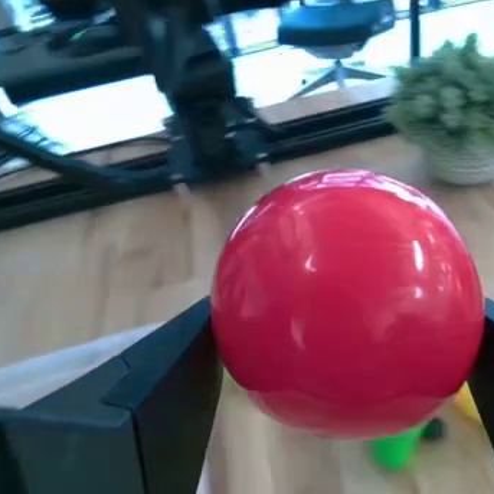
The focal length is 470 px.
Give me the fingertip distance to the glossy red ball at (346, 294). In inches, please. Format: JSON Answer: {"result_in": 1.4}
